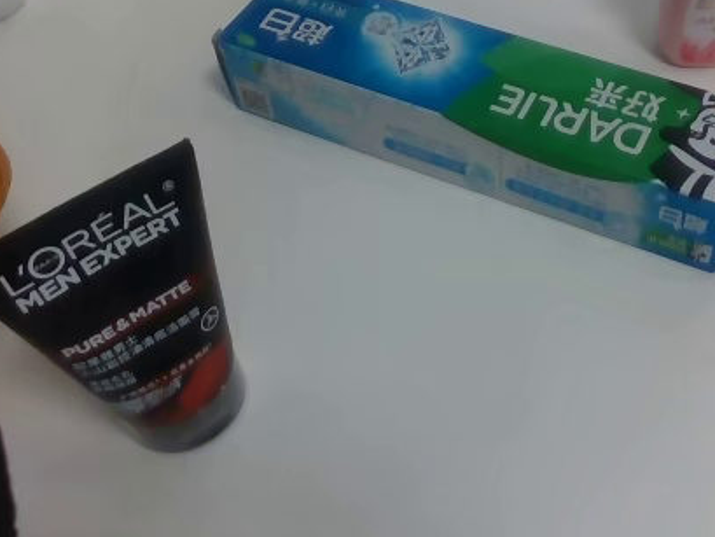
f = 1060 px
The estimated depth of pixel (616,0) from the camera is 513 millimetres.
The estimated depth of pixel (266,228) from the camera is 448 millimetres.
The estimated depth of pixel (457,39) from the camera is 443 millimetres.
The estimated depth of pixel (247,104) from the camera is 482 millimetres.
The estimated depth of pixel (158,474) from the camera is 386 millimetres.
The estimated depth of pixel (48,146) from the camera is 489 millimetres.
